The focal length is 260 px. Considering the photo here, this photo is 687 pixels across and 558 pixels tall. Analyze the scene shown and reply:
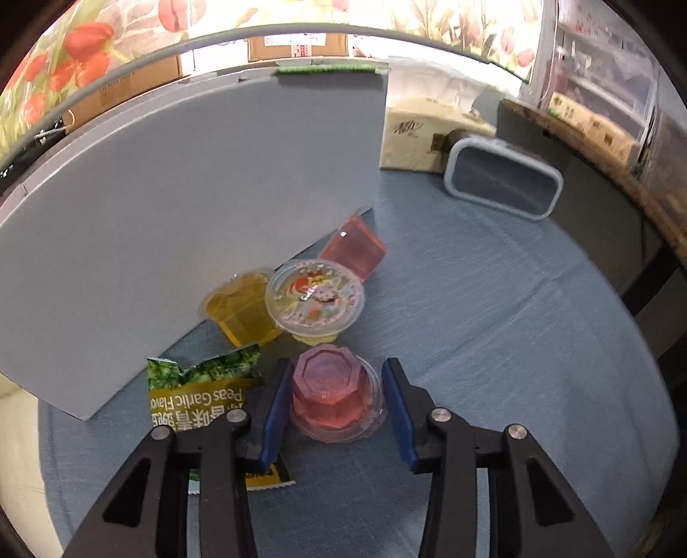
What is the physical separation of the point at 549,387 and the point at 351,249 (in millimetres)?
157

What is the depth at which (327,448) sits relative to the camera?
108 mm

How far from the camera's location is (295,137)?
11.8 centimetres

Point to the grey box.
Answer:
[193, 206]

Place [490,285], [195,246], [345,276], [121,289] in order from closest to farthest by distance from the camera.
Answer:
[121,289], [195,246], [345,276], [490,285]

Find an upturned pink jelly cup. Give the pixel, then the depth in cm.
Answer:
(337, 401), 9.1 cm

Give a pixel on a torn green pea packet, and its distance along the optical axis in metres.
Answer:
(202, 386), 0.101 metres

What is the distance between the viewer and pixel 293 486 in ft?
0.315

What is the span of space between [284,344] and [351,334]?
0.123 ft

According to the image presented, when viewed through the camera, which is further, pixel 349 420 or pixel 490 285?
pixel 490 285

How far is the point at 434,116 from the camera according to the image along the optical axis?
0.217 m

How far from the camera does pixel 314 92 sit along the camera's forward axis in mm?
105

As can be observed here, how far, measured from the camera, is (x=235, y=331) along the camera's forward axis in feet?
0.396

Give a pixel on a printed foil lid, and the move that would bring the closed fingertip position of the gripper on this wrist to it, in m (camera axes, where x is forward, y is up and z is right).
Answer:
[315, 297], offset (-0.006, 0.034, -0.011)

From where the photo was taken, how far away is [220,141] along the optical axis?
8.9cm

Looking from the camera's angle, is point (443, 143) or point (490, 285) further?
point (443, 143)

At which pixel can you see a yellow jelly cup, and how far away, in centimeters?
(241, 311), 12.0 centimeters

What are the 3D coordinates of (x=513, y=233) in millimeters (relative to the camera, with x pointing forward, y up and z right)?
(216, 63, 173)

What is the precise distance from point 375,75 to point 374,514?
0.238m

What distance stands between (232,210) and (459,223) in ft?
0.627

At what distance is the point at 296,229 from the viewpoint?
16.5cm

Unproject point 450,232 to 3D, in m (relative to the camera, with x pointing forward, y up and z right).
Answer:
(0.208, 0.055, 0.095)

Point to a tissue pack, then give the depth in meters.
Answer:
(412, 129), 0.230 meters
